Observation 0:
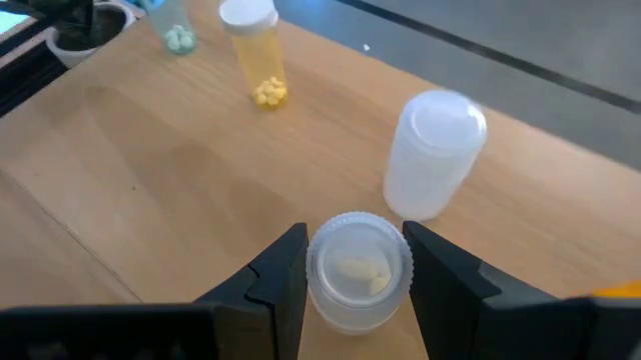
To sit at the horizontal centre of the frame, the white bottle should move left.
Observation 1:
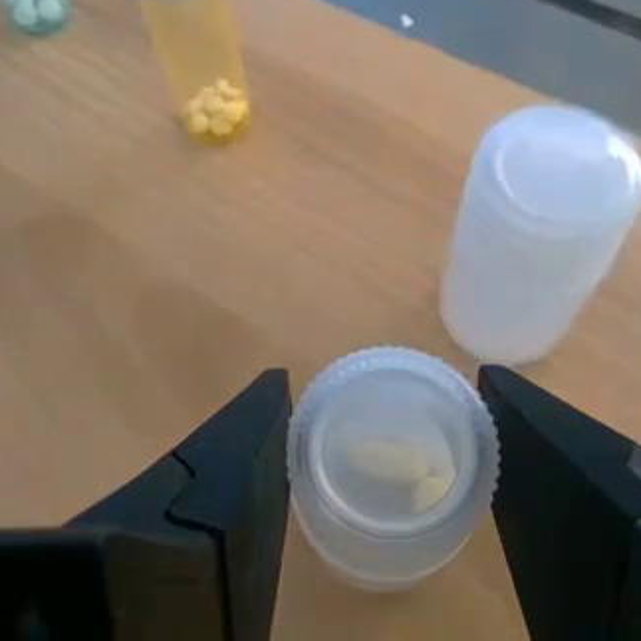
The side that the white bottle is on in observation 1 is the right.
